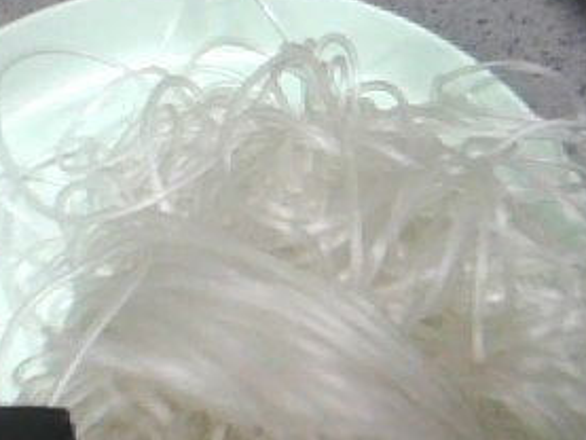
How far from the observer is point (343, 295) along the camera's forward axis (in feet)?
0.603

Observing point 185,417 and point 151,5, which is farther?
point 151,5

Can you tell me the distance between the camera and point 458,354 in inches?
7.64

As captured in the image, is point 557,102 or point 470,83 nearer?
point 470,83

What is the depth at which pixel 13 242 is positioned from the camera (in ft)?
0.826

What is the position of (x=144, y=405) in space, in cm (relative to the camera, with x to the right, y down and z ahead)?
(-2.5, 3.2, 17.9)

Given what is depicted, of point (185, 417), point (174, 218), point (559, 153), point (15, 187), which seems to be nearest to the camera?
point (185, 417)

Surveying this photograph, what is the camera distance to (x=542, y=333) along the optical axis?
0.200 meters

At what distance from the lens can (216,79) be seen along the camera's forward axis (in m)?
0.269

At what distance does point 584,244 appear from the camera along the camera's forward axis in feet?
0.732

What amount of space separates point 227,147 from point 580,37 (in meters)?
0.110

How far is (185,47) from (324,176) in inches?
3.01

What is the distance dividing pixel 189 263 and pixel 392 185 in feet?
0.151

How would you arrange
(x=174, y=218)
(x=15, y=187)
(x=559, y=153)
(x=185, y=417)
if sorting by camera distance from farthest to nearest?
(x=15, y=187)
(x=559, y=153)
(x=174, y=218)
(x=185, y=417)

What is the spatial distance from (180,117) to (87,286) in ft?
0.198

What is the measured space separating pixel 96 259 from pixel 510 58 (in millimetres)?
125

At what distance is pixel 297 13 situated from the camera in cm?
26.6

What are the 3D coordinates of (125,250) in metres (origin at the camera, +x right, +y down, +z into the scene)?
(-0.033, 0.006, 0.209)

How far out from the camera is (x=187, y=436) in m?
0.177

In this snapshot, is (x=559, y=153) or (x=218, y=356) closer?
(x=218, y=356)

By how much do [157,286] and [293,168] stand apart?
4.4cm

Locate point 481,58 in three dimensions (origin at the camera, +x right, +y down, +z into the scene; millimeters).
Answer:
(50, -43, 277)

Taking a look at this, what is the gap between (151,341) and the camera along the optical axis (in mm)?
182
